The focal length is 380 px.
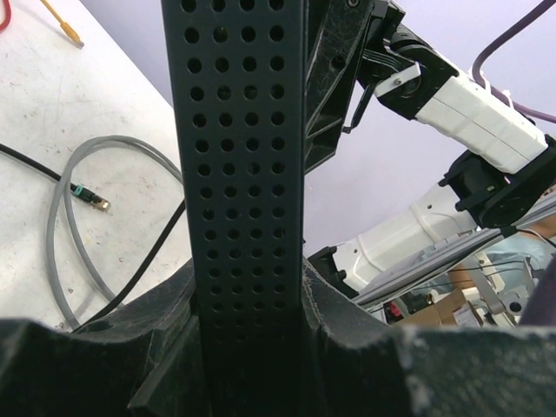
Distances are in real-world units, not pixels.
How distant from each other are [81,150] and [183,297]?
1.469 ft

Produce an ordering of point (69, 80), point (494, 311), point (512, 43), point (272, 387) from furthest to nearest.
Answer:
point (494, 311) > point (512, 43) > point (69, 80) > point (272, 387)

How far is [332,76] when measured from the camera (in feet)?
0.677

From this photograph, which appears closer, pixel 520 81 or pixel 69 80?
pixel 69 80

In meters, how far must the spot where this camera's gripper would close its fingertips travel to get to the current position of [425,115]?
0.273

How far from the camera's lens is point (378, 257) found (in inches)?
21.39

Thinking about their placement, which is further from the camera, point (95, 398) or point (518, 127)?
point (518, 127)

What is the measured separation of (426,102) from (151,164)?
1.356ft

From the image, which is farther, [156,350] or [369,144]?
[369,144]

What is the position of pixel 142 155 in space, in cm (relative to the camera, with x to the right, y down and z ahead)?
(-21.2, -8.3, 58.0)

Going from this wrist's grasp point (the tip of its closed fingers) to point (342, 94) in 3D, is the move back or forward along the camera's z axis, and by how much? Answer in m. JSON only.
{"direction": "forward", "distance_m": 0.077}

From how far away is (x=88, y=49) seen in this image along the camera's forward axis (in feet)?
2.031

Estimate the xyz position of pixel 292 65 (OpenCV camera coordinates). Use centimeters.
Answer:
(0.3, -2.8, 7.3)

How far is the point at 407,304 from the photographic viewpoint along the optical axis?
4.774 ft

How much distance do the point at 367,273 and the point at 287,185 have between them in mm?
501

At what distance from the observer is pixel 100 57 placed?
636 mm

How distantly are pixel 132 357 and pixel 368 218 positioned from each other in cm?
84.9

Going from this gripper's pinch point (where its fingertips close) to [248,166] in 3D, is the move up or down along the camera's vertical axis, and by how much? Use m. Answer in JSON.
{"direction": "up", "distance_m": 0.028}

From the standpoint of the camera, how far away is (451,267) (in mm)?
863

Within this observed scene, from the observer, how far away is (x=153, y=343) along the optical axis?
0.069 metres

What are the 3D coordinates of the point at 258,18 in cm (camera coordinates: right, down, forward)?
(-0.4, -3.5, 7.0)

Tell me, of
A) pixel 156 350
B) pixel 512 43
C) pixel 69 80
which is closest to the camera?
pixel 156 350

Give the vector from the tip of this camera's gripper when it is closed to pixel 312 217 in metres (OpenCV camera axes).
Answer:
(0.090, 0.003, 0.749)

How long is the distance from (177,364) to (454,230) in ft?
1.621

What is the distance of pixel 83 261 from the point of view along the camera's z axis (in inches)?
15.15

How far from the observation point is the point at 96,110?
54.8cm
